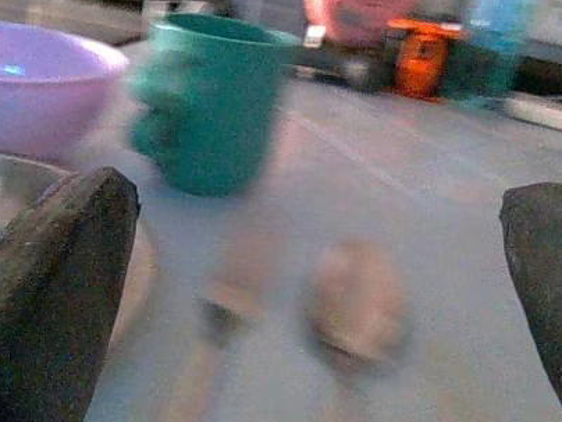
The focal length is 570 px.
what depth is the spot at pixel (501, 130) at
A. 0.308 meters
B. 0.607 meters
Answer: B
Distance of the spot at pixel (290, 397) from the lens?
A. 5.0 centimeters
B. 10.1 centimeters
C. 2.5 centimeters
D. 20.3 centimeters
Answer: D
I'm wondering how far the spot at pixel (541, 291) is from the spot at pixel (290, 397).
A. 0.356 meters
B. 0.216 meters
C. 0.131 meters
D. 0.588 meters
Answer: C
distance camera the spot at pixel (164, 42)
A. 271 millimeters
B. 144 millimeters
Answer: A
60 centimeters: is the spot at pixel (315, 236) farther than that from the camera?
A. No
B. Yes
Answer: A
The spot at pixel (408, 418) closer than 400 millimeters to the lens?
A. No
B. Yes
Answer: B
